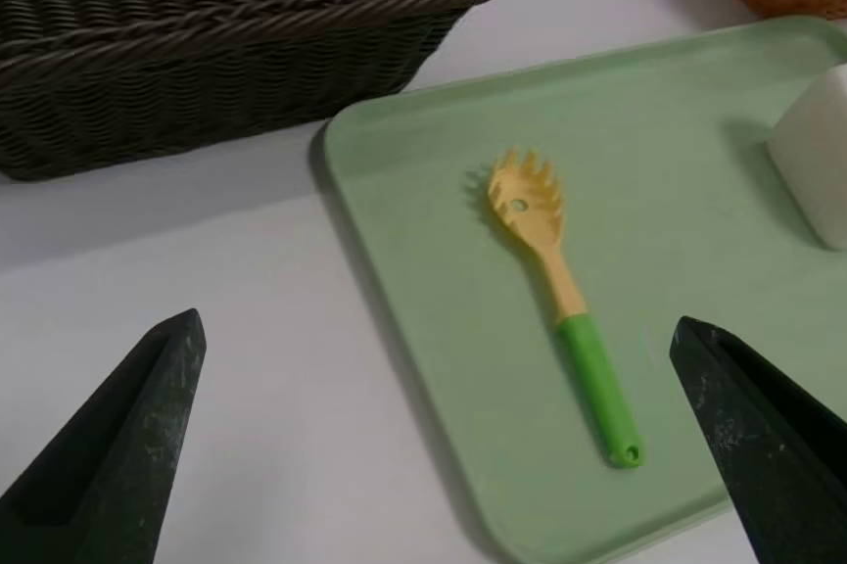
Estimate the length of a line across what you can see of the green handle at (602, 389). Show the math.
Physical size: about 7.5 cm
Edges: (572, 316), (634, 467)
Size in the image = sqrt((634 - 572)^2 + (467 - 316)^2) = 163 px
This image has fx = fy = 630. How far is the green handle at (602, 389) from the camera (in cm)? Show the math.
Distance from the camera = focal length * physical size / size in the image = 630 * 7.5 / 163 = 29.0 cm
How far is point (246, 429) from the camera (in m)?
0.28
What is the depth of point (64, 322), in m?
0.29
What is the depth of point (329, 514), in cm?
26.8
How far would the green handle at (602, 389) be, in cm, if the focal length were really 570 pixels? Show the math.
Distance from the camera = focal length * physical size / size in the image = 570 * 7.5 / 163 = 26.2 cm
